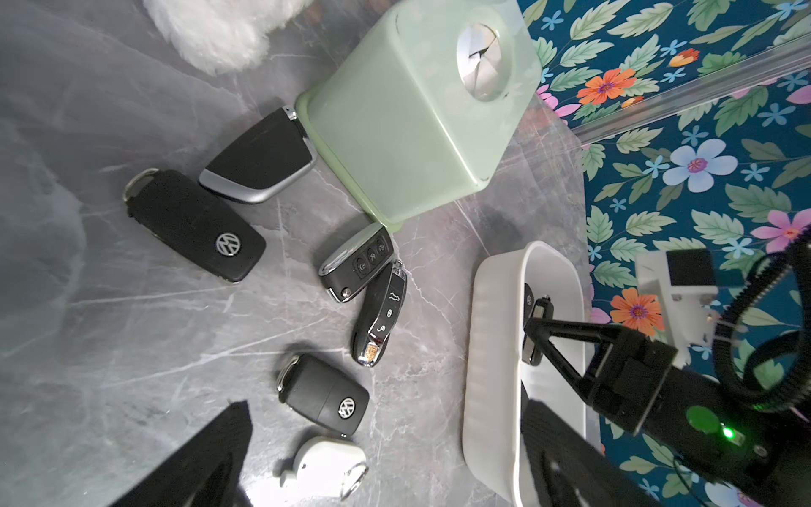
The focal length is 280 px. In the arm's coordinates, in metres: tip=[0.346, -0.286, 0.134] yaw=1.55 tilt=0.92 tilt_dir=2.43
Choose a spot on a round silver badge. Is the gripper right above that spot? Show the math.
Round silver badge: at (226, 243)
Where the gripper would land: (274, 367)
Offset right in the image: about -0.037 m
Offset up in the image: about 0.067 m
Image right, in the arm's axes = (cos(yaw), sin(yaw)) = (cos(1.55), sin(1.55)) = (0.021, 1.000)
Image up, in the arm's axes = (-sin(yaw), cos(yaw)) = (-1.000, 0.021)
Move = offset right * image right + offset up * image up = -0.037 * (0.021, 1.000) + 0.067 * (-1.000, 0.021) = (-0.068, -0.036) m
Target = tip + move = (0.346, -0.286) + (-0.068, -0.036) = (0.278, -0.322) m
Length of the move = sqrt((-0.068)^2 + (-0.036)^2) = 0.077 m
Lined up (within 0.02 m)? 0.077 >= 0.02, so no
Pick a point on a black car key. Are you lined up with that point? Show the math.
Black car key: at (184, 215)
Where the gripper would land: (274, 367)
Offset right in the image: about -0.058 m
Offset up in the image: about 0.079 m
Image right, in the arm's axes = (cos(yaw), sin(yaw)) = (cos(1.55), sin(1.55)) = (0.021, 1.000)
Image up, in the arm's axes = (-sin(yaw), cos(yaw)) = (-1.000, 0.021)
Move = offset right * image right + offset up * image up = -0.058 * (0.021, 1.000) + 0.079 * (-1.000, 0.021) = (-0.080, -0.056) m
Target = tip + move = (0.346, -0.286) + (-0.080, -0.056) = (0.266, -0.342) m
Length of the move = sqrt((-0.080)^2 + (-0.056)^2) = 0.098 m
Lined up (within 0.02 m)? 0.098 >= 0.02, so no
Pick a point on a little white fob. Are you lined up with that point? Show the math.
Little white fob: at (327, 472)
Where the gripper would land: (274, 367)
Offset right in the image: about 0.035 m
Offset up in the image: about -0.064 m
Image right, in the arm's axes = (cos(yaw), sin(yaw)) = (cos(1.55), sin(1.55)) = (0.021, 1.000)
Image up, in the arm's axes = (-sin(yaw), cos(yaw)) = (-1.000, 0.021)
Move = offset right * image right + offset up * image up = 0.035 * (0.021, 1.000) + (-0.064) * (-1.000, 0.021) = (0.065, 0.034) m
Target = tip + move = (0.346, -0.286) + (0.065, 0.034) = (0.411, -0.252) m
Length of the move = sqrt(0.065^2 + 0.034^2) = 0.073 m
Lined up (within 0.02 m)? 0.073 >= 0.02, so no
